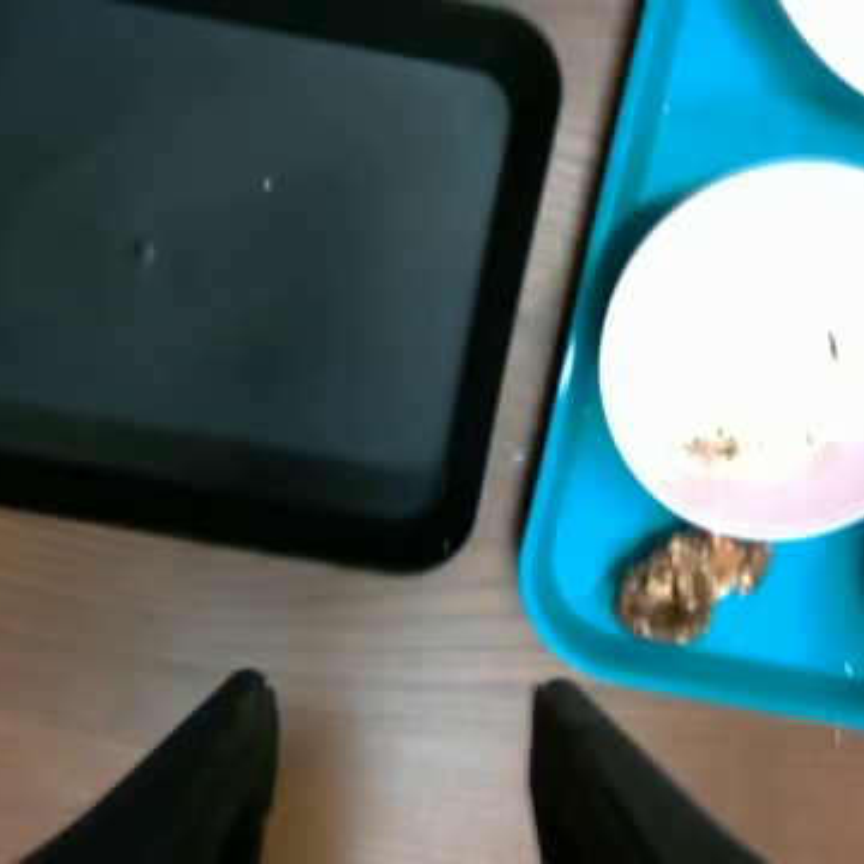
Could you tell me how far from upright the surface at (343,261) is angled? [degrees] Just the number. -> 90
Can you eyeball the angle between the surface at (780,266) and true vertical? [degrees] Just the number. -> 84
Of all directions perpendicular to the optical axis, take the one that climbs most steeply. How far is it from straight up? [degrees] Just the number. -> 78
